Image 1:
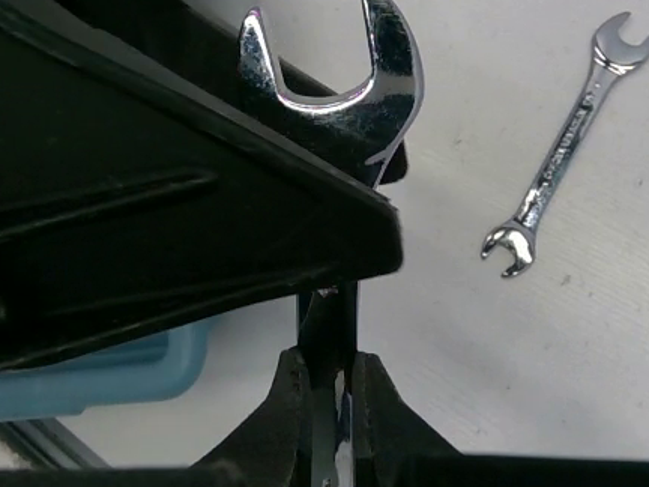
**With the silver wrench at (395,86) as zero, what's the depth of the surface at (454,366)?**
216 millimeters.

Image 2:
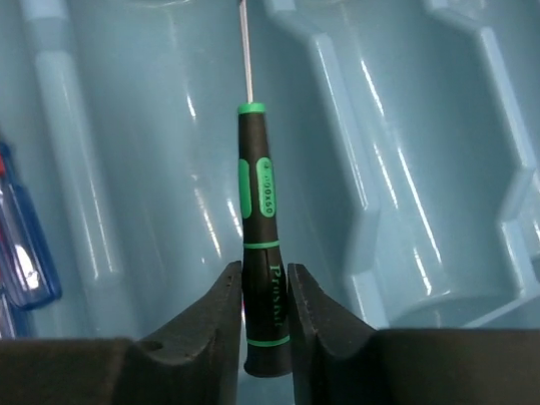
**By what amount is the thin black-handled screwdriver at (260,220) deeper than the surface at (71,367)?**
101 millimeters.

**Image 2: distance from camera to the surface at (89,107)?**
154 millimeters.

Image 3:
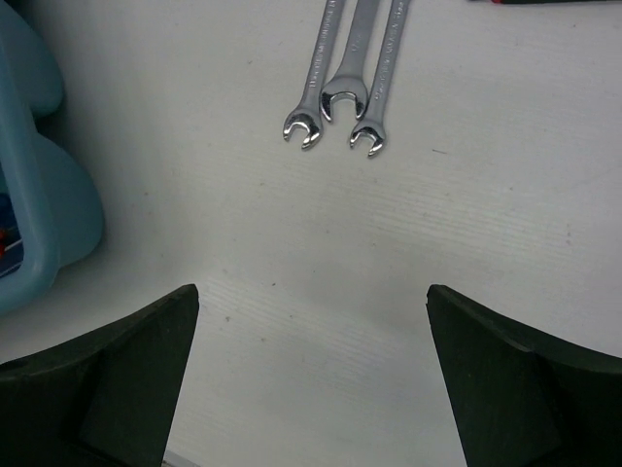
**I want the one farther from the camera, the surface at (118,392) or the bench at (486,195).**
The bench at (486,195).

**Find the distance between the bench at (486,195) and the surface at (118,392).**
234 millimeters.

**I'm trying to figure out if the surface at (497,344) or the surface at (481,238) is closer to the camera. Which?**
The surface at (497,344).

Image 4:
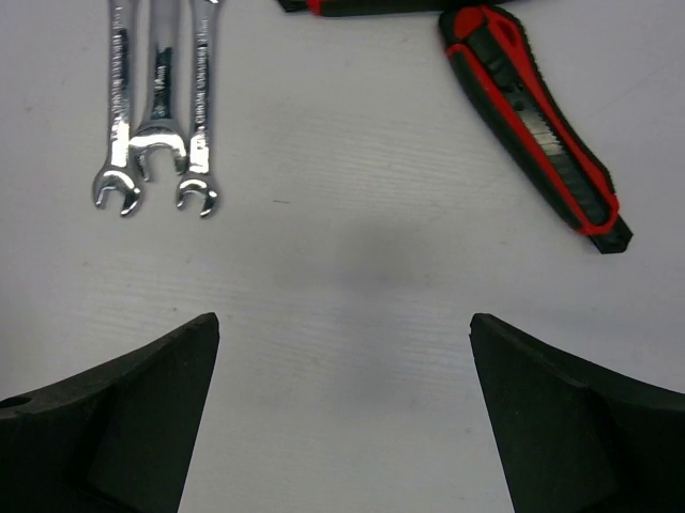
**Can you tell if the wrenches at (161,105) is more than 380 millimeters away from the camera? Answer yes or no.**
No.

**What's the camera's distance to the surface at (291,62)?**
237 millimeters.

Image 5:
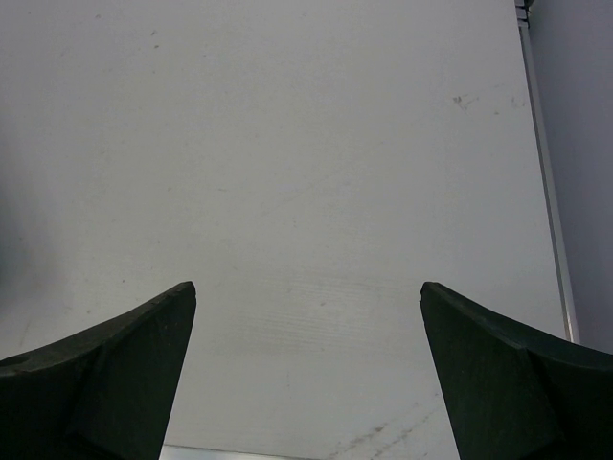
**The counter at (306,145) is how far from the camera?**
476 millimeters.

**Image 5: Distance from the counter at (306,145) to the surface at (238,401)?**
303 millimeters.

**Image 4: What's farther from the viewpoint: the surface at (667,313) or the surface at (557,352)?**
The surface at (667,313).

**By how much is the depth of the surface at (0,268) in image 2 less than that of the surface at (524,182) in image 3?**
69 millimeters.

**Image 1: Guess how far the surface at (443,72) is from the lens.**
360 millimeters.

